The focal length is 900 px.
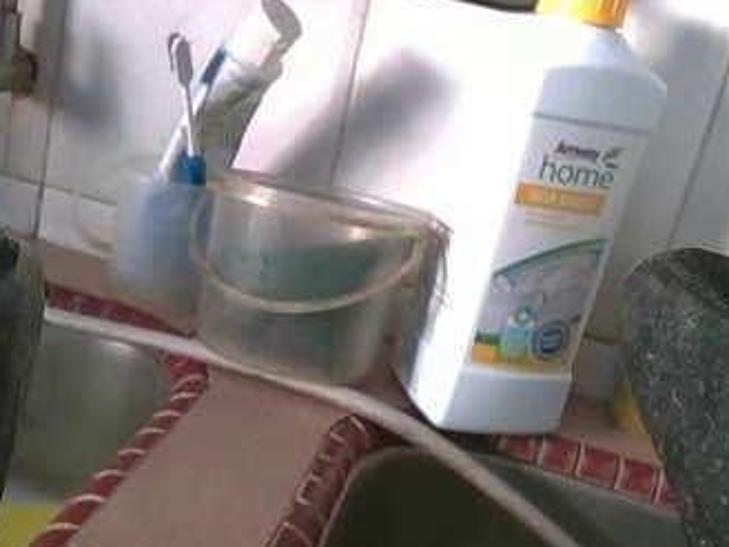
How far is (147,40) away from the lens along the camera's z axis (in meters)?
0.531

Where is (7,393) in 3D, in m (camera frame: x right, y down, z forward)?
(-0.035, 0.012, 0.084)

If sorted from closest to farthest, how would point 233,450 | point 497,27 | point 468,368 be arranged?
point 233,450 → point 468,368 → point 497,27

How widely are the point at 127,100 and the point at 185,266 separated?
0.407 feet

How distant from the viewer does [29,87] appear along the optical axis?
54.7cm

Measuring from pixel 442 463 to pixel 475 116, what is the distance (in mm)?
172

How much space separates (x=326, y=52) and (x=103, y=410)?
24.1cm

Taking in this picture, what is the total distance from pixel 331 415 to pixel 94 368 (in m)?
0.140

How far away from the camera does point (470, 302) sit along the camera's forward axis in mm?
435

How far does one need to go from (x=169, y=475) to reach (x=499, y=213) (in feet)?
0.616

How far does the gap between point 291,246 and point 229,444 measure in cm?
9.5

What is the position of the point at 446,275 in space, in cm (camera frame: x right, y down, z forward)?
(4.0, 0.0, 44.9)

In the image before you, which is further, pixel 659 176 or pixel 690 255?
pixel 659 176

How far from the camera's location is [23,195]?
573mm

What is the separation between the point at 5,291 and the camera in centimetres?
8.2

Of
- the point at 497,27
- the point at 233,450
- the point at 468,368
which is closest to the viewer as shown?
the point at 233,450

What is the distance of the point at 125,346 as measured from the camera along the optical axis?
1.561 ft

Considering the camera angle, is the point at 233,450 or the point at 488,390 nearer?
the point at 233,450

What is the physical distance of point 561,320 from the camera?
445mm

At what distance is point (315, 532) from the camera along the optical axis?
361mm

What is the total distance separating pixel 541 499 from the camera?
463mm

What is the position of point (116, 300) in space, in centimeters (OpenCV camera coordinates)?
(-14.5, 1.5, 51.1)

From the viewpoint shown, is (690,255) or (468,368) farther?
(468,368)
